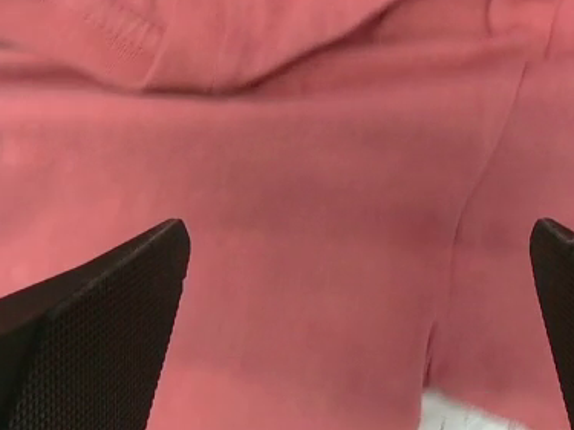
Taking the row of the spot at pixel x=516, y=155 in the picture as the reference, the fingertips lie below it.
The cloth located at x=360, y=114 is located 7.0 centimeters from the end effector's fingertips.
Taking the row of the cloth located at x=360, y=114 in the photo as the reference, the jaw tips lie below it.
